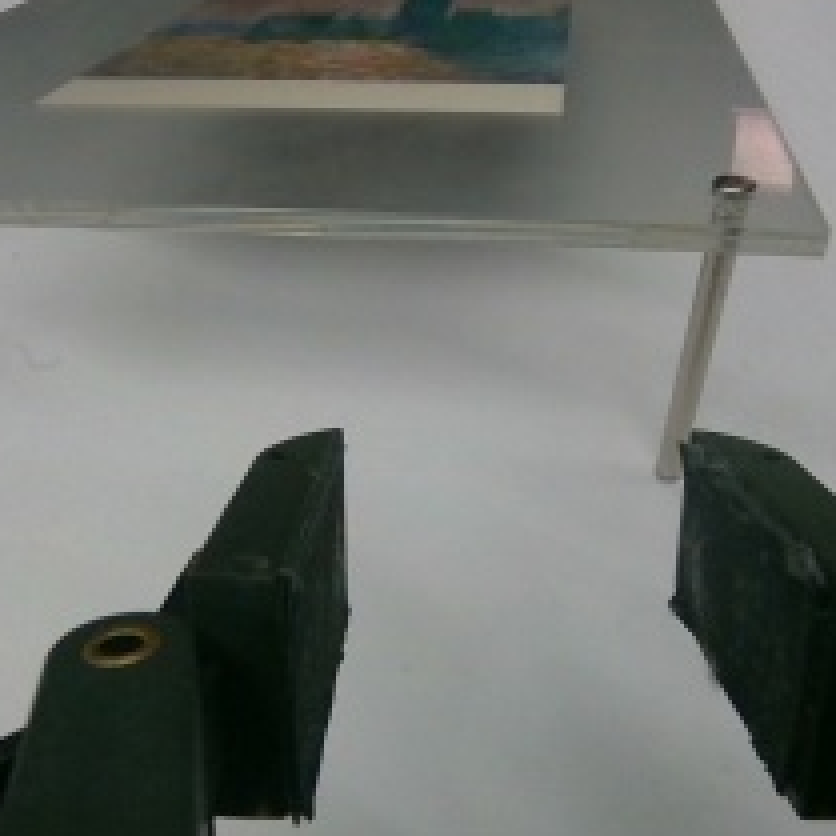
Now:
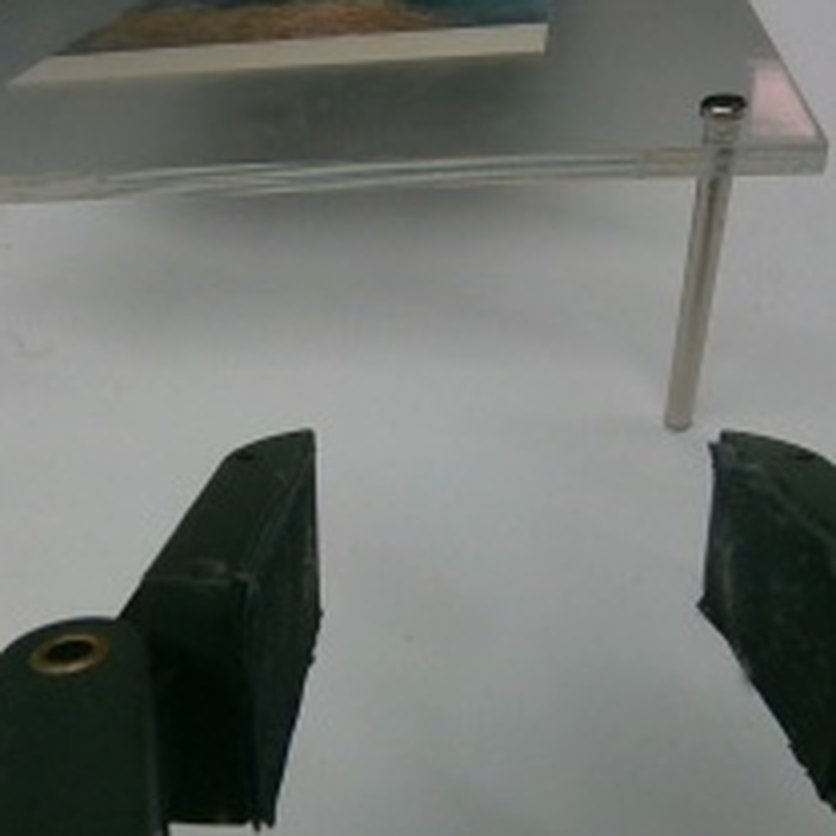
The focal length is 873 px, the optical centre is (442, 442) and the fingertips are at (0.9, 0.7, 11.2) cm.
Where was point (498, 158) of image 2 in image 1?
[520, 224]
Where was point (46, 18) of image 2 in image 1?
[71, 34]
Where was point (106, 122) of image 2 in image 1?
[137, 157]
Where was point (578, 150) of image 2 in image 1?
[594, 219]
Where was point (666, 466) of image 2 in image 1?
[653, 512]
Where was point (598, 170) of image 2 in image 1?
[612, 239]
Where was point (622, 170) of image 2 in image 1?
[635, 241]
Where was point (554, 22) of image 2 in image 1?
[570, 83]
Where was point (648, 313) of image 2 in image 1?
[643, 369]
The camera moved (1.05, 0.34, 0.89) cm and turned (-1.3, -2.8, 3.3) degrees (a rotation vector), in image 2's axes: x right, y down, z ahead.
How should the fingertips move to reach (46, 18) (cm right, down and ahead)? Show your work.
Same point in image 1: (71, 34)
Lens distortion: small
Corrected for the turn = (71, 34) rotated by (1.3, 2.8, -3.3) degrees = (94, 39)
Shift in x = 94 - 46 = 48 px
Pixels from centre = 94 - 442 = -348 px
Depth = (focal length × move right - pixels from centre × move ahead) / shift = (873 × 1.05 - (-348) × 0.89) / 48 = (916.65 - (-309.72)) / 48 = 1226.37 / 48 = 25.5 cm
Right of the camera ≈ -11.7 cm
Down from the camera ≈ -12.6 cm
From the fingertips = (right, down, depth) - fingertips = (-11.7, -12.6, 25.5) - (0.9, 0.7, 11.2) = (-12.6, -13.3, 14.3) cm
Is that point where the fingertips would close? no
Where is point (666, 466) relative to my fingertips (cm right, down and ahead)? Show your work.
Same point in image 1: (653, 512)
Lens distortion: small
Corrected for the turn = (653, 512) rotated by (1.3, 2.8, -3.3) degrees = (702, 479)
Shift in x = 702 - 666 = 36 px
Pixels from centre = 702 - 442 = 260 px
Depth = (focal length × move right - pixels from centre × move ahead) / shift = (873 × 1.05 - 260 × 0.89) / 36 = (916.65 - 231.4) / 36 = 685.25 / 36 = 19.0 cm
Right of the camera = (x - centre x) × depth / focal length = (666 - 442) × 19.0 / 873 = 4.9 cm
Down from the camera = (y - centre y) × depth / focal length = (466 - 442) × 19.0 / 873 = 0.5 cm
From the fingertips = (right, down, depth) - fingertips = (4.9, 0.5, 19.0) - (0.9, 0.7, 11.2) = (4.0, -0.2, 7.8) cm
Is that point where the fingertips would close? no
